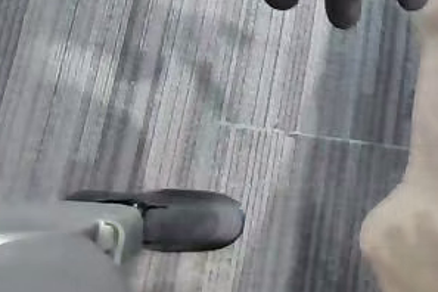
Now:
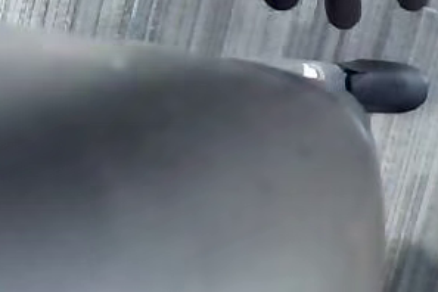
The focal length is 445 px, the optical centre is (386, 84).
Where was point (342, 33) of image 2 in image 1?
[135, 168]
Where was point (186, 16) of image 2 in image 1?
out of view
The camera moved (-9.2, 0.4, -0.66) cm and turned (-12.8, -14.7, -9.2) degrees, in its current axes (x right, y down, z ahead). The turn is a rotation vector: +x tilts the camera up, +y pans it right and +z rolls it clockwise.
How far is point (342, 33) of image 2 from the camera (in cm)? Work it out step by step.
In image 1: (135, 168)
Lens distortion: small
Corrected for the turn = (135, 168) rotated by (12.8, 14.7, 9.2) degrees = (269, 36)
Shift in x = 269 - 342 = -73 px
Pixels from centre = 269 - 386 = -117 px
Depth = (focal length * move right - pixels from centre * move ahead) / shift = (445 * (-9.2) - (-117) * (-0.66)) / (-73) = (-4094 - 77.22) / (-73) = -4171.22 / (-73) = 57.1 cm
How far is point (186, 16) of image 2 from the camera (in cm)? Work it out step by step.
In image 1: out of view, so can't triangulate
Depth ≈ 55.8 cm
